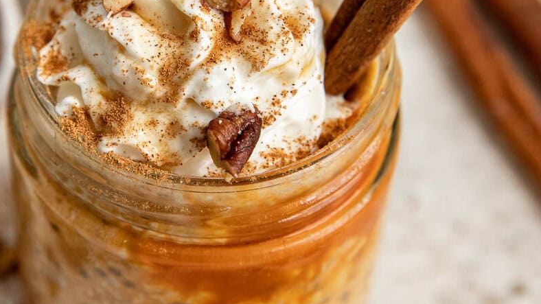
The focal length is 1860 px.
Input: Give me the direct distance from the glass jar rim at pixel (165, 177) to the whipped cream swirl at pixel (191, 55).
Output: Roughly 25mm.
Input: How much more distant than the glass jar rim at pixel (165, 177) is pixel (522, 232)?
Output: Roughly 125mm.
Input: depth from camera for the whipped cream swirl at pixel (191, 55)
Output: Roughly 369mm.
